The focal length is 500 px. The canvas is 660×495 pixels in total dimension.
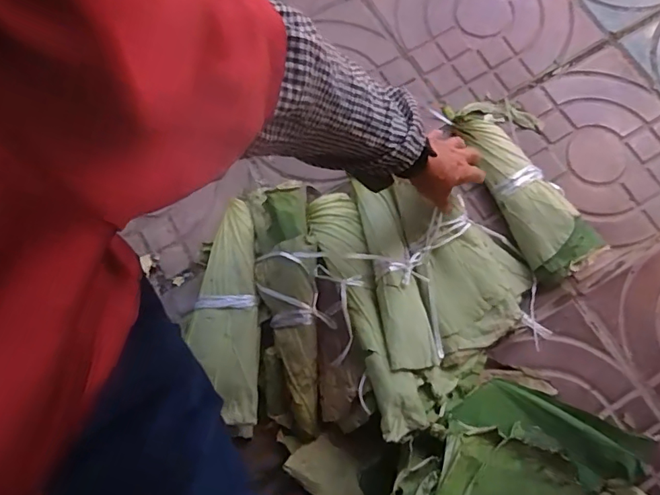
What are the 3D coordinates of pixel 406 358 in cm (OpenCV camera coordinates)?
(9.2, 13.4, 59.1)

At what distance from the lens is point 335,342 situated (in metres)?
0.65

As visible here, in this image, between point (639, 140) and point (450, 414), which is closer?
point (450, 414)

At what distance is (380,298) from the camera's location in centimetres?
62.2

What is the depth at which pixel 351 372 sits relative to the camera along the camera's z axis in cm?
61.0

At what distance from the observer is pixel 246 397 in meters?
0.63

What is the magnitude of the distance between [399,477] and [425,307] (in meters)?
0.21

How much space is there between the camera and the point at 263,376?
26.61 inches

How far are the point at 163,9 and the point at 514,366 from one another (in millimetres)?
616

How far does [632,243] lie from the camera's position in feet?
2.38

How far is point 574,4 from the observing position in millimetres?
832

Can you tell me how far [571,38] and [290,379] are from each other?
2.331ft

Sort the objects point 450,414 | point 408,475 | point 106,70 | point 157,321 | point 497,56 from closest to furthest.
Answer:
point 106,70
point 157,321
point 408,475
point 450,414
point 497,56

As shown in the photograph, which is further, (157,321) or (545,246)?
(545,246)

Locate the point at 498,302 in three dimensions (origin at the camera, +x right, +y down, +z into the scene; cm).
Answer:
(22.8, 7.5, 66.4)

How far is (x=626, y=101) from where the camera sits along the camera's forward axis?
780mm

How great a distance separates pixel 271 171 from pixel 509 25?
0.47 meters

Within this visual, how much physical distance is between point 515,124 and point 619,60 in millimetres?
215

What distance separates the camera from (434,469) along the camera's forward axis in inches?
23.03

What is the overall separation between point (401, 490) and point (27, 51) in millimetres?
559

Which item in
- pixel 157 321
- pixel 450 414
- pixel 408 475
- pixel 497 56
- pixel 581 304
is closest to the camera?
pixel 157 321

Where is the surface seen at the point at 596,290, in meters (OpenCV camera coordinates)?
(0.388, 0.063, 0.708)

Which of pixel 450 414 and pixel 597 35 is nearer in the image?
pixel 450 414
